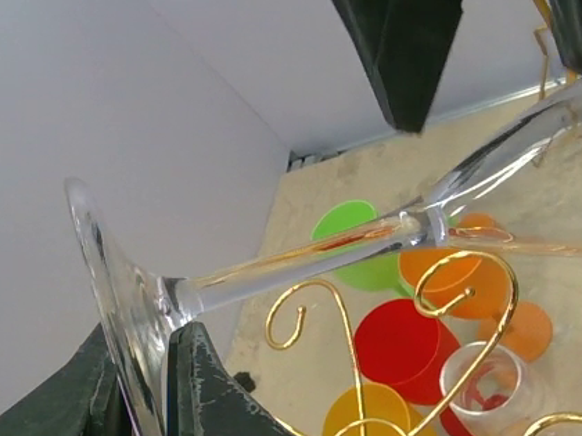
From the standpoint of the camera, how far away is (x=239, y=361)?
2.865 ft

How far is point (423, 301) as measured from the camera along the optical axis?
556mm

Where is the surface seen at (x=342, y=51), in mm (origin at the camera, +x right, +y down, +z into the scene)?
(72, -249, 924)

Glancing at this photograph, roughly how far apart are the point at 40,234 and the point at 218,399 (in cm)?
66.6

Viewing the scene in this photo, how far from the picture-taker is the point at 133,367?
112 mm

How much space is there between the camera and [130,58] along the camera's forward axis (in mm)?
865

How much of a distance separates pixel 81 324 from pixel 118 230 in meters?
0.141

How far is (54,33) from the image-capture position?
76.4 centimetres

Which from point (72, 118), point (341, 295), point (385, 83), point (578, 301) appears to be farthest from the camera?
point (341, 295)

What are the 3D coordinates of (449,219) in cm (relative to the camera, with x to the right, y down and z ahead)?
(3.7, 0.0, 15.1)

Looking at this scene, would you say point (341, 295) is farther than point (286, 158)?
No

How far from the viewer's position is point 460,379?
1.523ft

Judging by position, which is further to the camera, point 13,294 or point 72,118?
point 72,118

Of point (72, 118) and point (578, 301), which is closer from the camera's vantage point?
point (578, 301)

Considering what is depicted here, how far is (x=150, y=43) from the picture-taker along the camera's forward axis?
90.3 centimetres

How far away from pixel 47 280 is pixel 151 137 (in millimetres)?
279

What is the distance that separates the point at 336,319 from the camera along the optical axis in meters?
0.815

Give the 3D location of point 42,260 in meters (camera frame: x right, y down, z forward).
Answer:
(-0.302, 0.052, 0.684)

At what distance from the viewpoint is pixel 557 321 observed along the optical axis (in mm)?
642

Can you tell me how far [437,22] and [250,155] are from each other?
806mm

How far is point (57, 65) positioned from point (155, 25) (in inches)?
8.33

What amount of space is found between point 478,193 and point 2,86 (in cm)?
68.4

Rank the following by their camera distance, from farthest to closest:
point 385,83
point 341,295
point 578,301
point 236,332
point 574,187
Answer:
point 236,332 → point 341,295 → point 578,301 → point 385,83 → point 574,187
